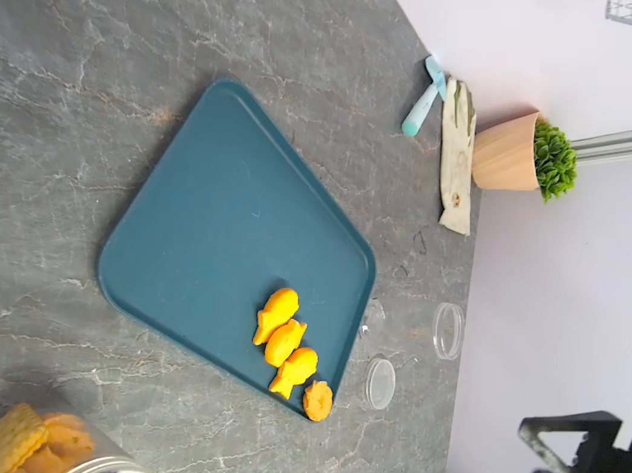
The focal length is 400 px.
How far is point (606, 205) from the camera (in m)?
0.753
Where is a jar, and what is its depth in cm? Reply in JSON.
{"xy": [63, 446], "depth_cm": 23.1}
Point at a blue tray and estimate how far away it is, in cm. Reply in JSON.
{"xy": [234, 226], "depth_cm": 37.7}
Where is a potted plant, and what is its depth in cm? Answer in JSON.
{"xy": [523, 154], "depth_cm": 71.4}
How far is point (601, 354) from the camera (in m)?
0.702
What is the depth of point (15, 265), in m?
0.254
